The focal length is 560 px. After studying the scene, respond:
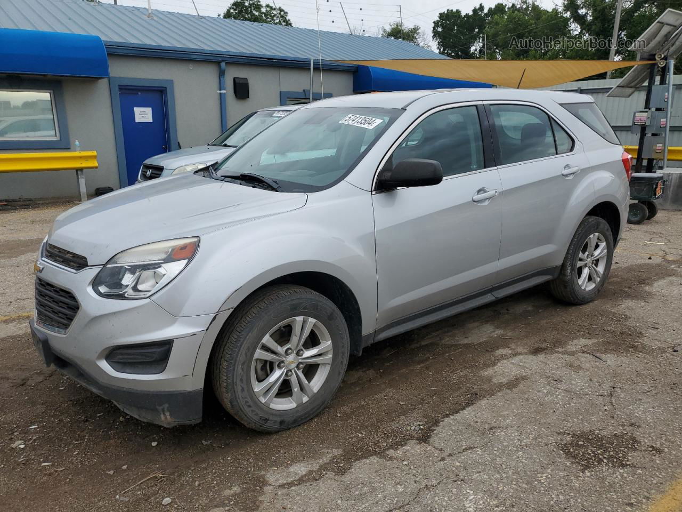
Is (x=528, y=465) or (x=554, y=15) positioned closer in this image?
(x=528, y=465)

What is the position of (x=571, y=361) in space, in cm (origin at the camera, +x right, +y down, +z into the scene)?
(162, 74, 390)

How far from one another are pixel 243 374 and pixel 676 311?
4045 mm

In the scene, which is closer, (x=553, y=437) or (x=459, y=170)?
(x=553, y=437)

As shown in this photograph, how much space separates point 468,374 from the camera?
374 centimetres

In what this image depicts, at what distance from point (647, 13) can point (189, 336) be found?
44131 mm

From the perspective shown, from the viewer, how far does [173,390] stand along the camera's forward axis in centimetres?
265

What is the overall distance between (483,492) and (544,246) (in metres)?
2.31

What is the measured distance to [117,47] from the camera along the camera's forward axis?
38.6ft

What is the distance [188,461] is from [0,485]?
2.86 ft

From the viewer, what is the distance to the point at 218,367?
2750 millimetres

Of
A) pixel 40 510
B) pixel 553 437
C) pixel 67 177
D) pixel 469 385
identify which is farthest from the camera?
pixel 67 177

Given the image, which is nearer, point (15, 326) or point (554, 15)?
point (15, 326)

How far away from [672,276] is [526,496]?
4.54 m

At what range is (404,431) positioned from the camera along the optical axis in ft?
10.0

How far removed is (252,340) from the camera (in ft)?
9.06

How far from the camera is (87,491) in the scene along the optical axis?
8.61ft

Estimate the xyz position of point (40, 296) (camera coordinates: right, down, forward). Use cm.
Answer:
(-161, 22, 300)

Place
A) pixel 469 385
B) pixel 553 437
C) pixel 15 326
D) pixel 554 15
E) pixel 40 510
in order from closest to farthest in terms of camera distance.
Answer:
pixel 40 510 → pixel 553 437 → pixel 469 385 → pixel 15 326 → pixel 554 15

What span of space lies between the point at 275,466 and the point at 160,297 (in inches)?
40.0

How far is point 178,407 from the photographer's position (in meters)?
2.69

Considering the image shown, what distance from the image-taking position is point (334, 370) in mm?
3168

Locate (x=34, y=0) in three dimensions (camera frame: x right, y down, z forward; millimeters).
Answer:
(-7525, -6268, 13719)
